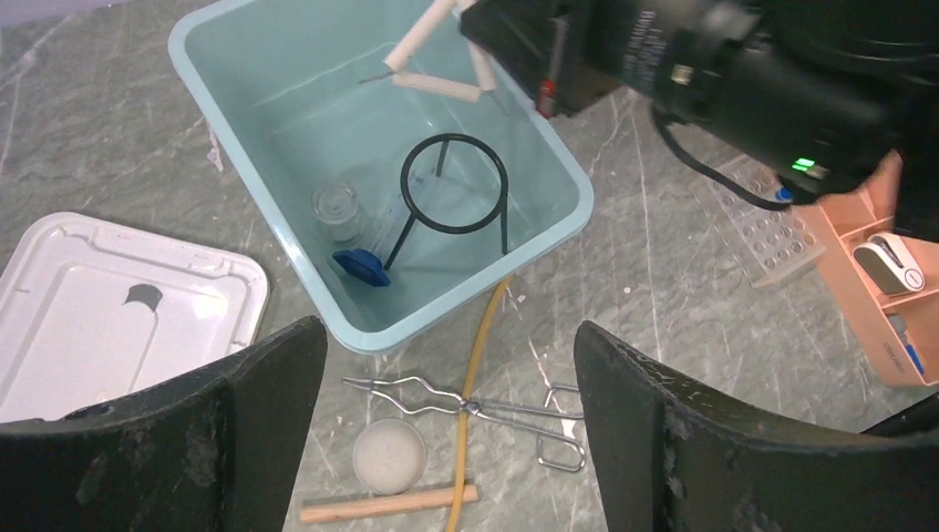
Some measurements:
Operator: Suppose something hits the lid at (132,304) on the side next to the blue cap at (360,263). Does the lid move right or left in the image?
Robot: left
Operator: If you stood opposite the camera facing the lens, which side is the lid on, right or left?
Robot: right
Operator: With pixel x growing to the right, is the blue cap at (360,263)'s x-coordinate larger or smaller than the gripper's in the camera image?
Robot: smaller
